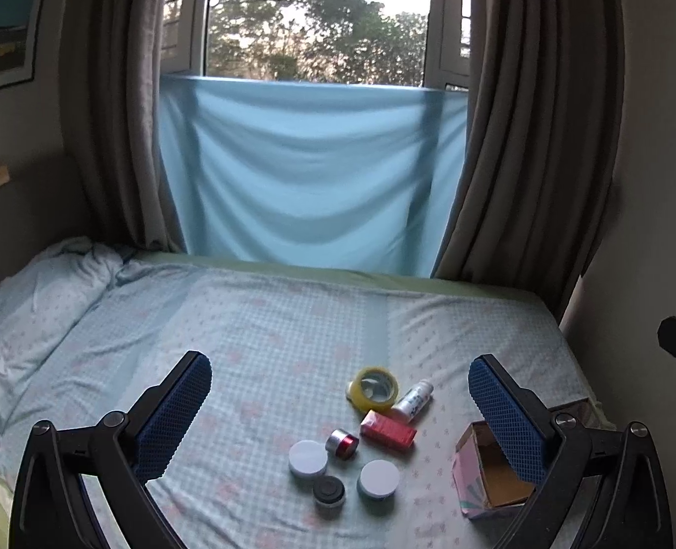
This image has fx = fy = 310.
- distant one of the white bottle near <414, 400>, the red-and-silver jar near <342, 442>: The white bottle.
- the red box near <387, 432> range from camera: 0.519 meters.
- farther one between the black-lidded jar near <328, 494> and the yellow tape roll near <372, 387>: The yellow tape roll.
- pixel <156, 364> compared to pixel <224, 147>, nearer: Pixel <156, 364>.
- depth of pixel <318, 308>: 0.864 meters.
